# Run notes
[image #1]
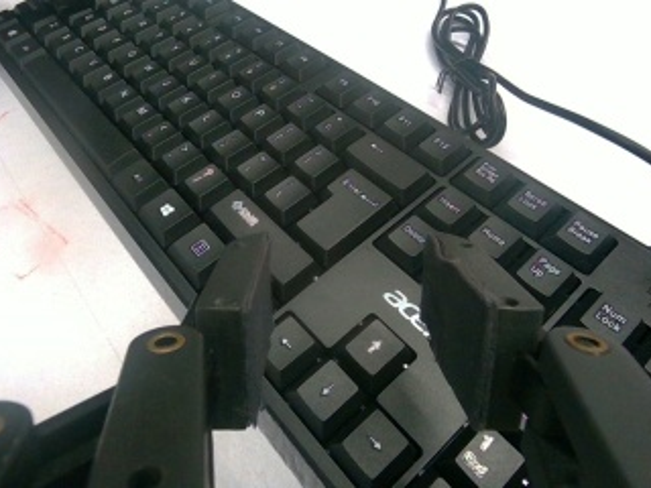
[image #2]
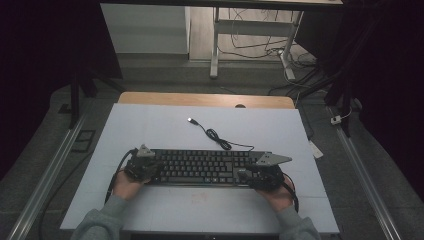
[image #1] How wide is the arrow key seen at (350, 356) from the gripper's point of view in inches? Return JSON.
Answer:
{"answer_in": 0.7}
